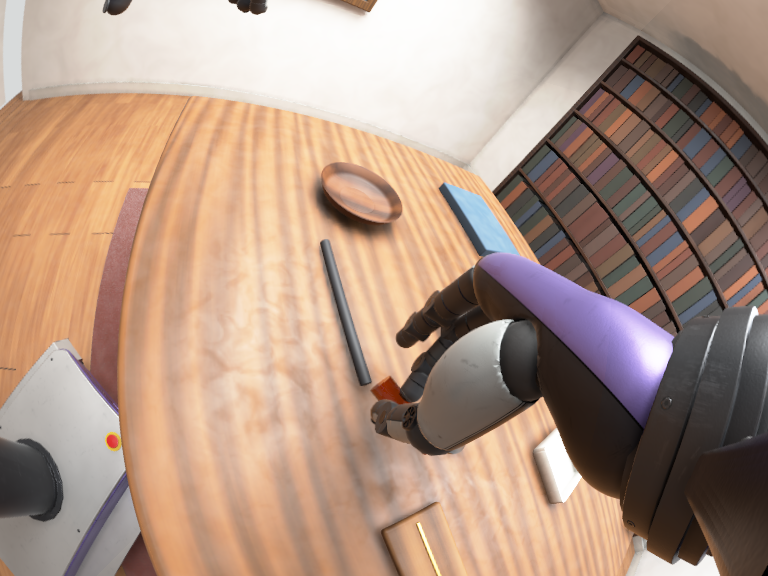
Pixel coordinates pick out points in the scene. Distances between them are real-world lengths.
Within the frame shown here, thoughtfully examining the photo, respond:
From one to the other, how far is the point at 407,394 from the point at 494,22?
10.389 ft

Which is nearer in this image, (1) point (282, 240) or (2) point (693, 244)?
(1) point (282, 240)

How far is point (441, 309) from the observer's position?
0.258 metres

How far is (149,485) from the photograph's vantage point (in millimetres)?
164

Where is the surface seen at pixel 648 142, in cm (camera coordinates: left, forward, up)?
(-203.9, 135.4, 112.1)

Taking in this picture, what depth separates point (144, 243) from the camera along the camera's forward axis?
29.0 cm

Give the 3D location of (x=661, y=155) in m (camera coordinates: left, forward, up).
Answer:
(-2.074, 1.278, 0.990)

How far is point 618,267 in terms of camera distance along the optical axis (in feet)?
5.583

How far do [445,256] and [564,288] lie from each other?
51.9 cm

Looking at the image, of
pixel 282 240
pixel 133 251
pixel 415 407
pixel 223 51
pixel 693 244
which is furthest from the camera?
pixel 223 51

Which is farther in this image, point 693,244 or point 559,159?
point 559,159

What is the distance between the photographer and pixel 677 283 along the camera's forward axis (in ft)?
4.228

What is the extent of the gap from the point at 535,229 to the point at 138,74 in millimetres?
3638

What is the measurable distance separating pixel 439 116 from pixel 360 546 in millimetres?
3322

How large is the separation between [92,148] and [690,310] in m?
4.012

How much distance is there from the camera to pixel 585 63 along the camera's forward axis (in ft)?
6.373

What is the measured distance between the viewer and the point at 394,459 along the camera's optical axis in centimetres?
31.5

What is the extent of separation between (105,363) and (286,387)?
90.1 centimetres

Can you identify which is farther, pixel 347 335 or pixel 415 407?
pixel 347 335

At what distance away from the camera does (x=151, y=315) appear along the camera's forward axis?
256 millimetres

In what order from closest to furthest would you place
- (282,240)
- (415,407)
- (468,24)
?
(415,407) → (282,240) → (468,24)

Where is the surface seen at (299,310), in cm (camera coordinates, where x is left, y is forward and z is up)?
(11.1, 37.0, -3.0)

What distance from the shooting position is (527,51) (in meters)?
2.076
